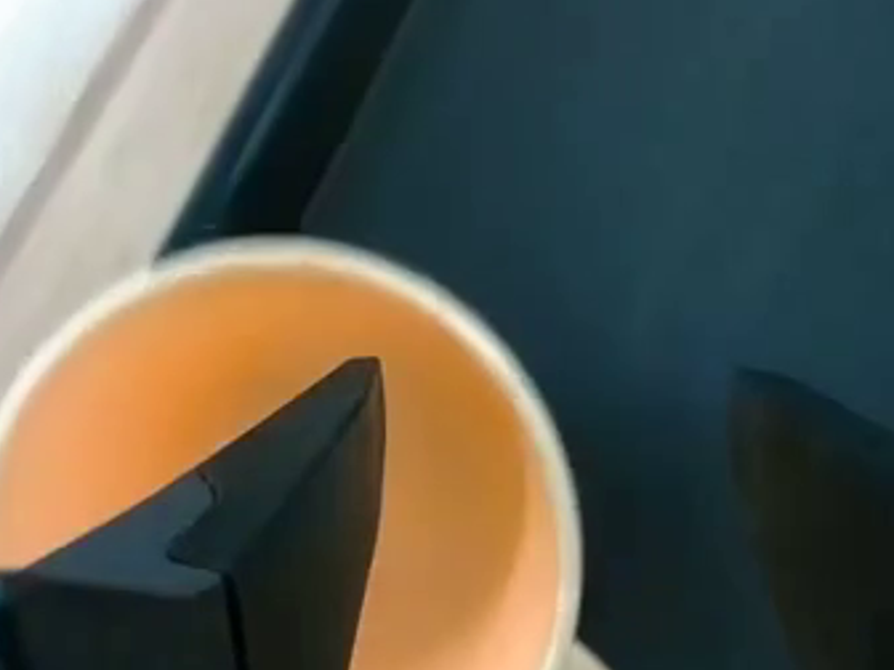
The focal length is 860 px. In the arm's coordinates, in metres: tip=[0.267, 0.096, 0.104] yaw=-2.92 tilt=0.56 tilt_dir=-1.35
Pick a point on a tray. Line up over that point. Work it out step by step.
Tray: pixel (794, 65)
Going straight down, the gripper lands at: (521, 413)
Gap right in the image ≈ 0.079 m
Gap up in the image ≈ 0.097 m
Image right, in the arm's axes = (cos(yaw), sin(yaw)) = (cos(-2.92), sin(-2.92)) = (-0.976, -0.220)
Image up, in the arm's axes = (-sin(yaw), cos(yaw)) = (0.220, -0.976)
Move = gap right · image right + gap up · image up = 0.079 · (-0.976, -0.220) + 0.097 · (0.220, -0.976) = (-0.056, -0.112) m
Target = tip + move = (0.267, 0.096) + (-0.056, -0.112) = (0.211, -0.016) m
Length of the move = √((-0.056)² + (-0.112)²) = 0.125 m
Lined up already (within 0.02 m)? 0.125 ≥ 0.02, so no
